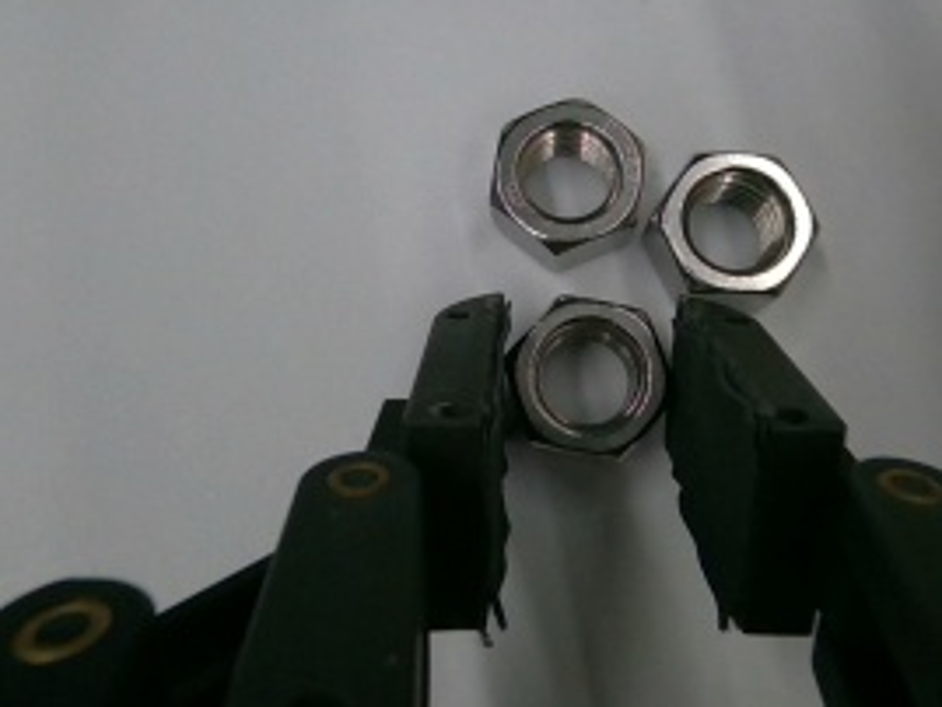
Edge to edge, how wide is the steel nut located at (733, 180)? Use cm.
2.4cm
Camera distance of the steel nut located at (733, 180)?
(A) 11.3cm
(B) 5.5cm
A
